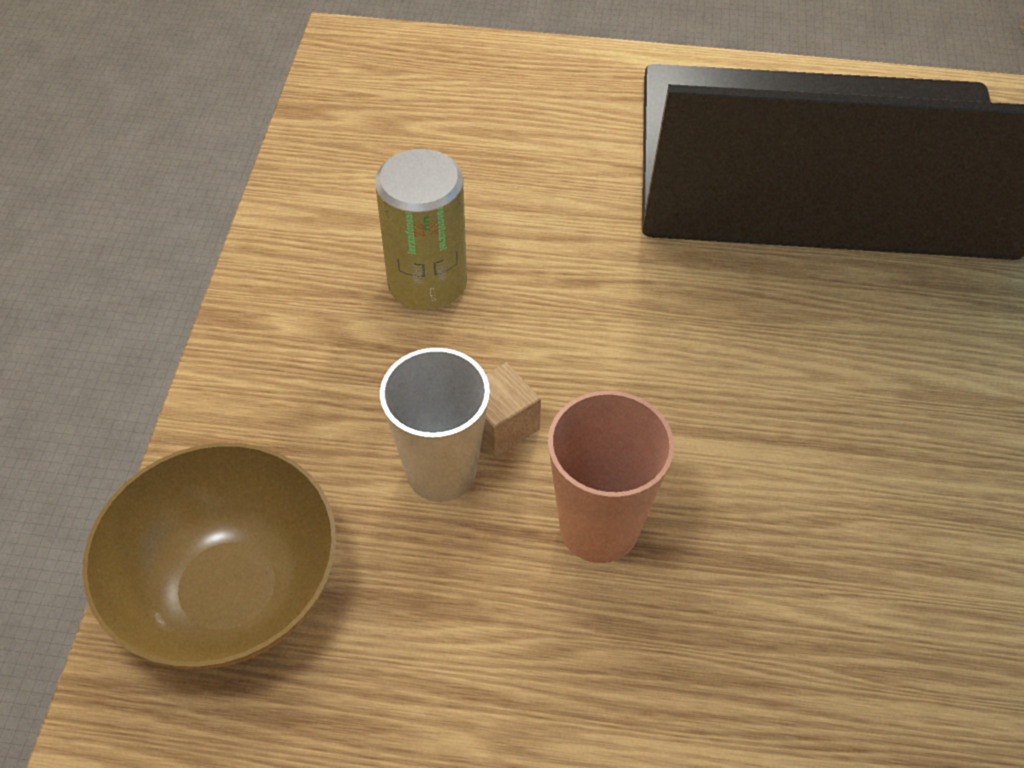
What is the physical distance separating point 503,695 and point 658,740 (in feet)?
0.34

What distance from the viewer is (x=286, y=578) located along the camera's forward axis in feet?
2.62

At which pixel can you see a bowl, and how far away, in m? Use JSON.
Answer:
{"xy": [209, 555], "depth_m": 0.809}

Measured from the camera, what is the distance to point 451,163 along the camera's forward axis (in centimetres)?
87.2

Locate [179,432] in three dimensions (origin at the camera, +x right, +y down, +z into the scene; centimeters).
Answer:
(-25.1, 3.7, 87.4)

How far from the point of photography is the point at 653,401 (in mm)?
893

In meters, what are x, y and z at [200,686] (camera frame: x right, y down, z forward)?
(-0.204, 0.198, 0.757)

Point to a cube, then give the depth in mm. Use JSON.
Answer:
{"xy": [509, 410], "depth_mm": 836}

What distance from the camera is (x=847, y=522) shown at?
2.730 feet

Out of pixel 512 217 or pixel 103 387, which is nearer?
pixel 512 217

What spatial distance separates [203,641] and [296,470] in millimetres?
128

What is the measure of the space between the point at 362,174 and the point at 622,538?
0.44 m

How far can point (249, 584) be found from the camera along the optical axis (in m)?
0.80

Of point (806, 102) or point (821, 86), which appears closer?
point (806, 102)

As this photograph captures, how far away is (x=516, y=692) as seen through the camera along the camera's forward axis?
0.76 m

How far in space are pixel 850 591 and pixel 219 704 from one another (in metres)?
0.43

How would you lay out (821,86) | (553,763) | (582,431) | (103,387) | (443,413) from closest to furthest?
(553,763) < (582,431) < (443,413) < (821,86) < (103,387)

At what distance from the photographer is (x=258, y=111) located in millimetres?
2038

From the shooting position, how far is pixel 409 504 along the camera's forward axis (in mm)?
839
